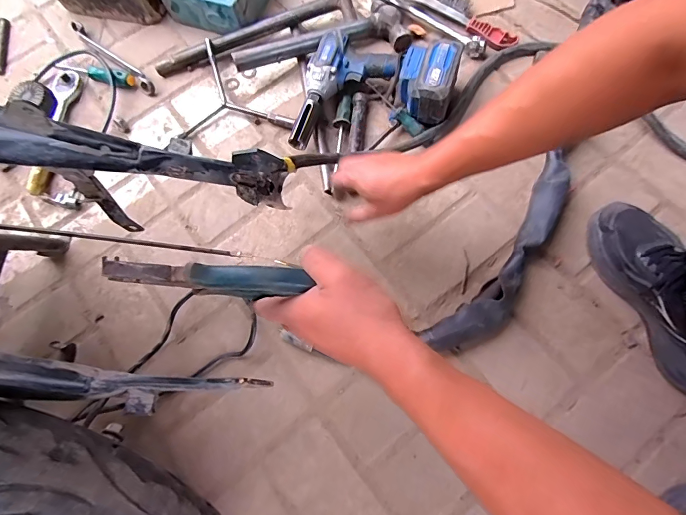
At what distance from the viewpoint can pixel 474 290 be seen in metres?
0.572

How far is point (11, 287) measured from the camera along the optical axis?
0.618 meters

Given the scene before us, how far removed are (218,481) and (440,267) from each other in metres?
0.425

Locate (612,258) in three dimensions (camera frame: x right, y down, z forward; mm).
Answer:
(363, 1, 528)

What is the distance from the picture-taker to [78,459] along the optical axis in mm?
260

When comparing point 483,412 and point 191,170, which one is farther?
point 191,170

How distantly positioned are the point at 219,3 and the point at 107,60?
0.236m

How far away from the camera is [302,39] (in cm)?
68.4

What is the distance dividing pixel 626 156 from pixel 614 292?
219 mm

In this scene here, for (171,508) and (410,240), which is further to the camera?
(410,240)

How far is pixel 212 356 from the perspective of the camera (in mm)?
561

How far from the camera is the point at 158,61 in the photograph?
0.726 meters

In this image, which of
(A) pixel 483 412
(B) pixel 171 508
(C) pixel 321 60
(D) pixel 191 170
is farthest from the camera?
(C) pixel 321 60

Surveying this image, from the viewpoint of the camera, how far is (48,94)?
704mm

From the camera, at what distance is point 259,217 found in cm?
62.6

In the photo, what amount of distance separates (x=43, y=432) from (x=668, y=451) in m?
0.655

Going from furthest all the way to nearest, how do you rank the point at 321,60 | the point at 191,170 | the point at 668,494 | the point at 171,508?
the point at 321,60
the point at 668,494
the point at 191,170
the point at 171,508

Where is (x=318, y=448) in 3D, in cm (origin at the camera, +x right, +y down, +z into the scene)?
(-3.2, 25.2, 51.6)

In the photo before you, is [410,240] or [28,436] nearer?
[28,436]

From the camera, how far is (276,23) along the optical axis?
0.712 m

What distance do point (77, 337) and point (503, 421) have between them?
1.943ft

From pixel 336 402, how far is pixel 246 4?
0.705 metres

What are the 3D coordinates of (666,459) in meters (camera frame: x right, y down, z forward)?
(0.399, 0.248, 0.482)
